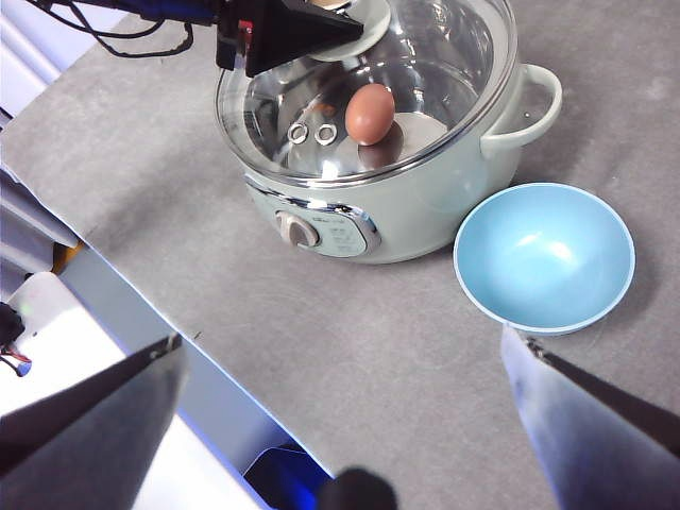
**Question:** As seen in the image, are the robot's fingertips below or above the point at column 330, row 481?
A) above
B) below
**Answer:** A

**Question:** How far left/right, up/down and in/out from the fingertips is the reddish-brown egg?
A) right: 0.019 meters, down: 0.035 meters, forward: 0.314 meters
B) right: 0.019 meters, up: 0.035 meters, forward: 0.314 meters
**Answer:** B

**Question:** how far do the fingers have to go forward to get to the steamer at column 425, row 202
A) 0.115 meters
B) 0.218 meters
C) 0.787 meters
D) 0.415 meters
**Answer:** B

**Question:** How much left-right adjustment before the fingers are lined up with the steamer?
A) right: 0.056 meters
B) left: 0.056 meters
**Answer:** A

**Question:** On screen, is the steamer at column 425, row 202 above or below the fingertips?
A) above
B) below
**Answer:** A

